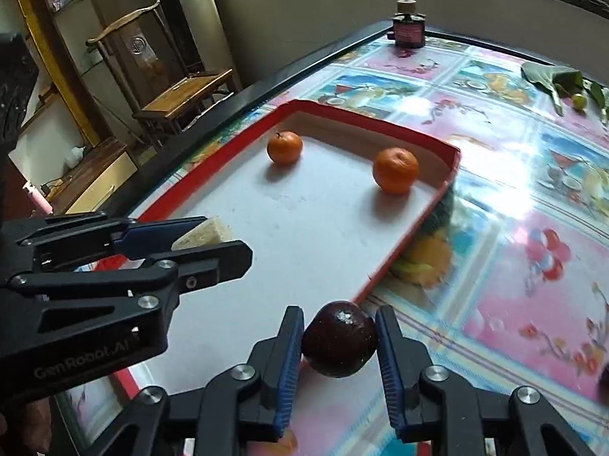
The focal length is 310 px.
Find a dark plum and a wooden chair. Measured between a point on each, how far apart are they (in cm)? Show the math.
Dark plum: at (339, 344), depth ≈ 10.4 cm
Wooden chair: at (176, 95), depth ≈ 124.8 cm
Gap in the image plane ≈ 109.4 cm
Depth gap = 124.8 - 10.4 = 114.4 cm
Distance = sqrt(gap in the image plane^2 + depth gap^2) = sqrt(109.4^2 + 114.4^2) = 158.3 cm
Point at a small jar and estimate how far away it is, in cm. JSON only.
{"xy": [407, 27], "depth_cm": 43.6}
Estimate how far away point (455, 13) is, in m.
0.92
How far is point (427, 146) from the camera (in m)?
0.25
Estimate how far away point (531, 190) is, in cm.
23.4
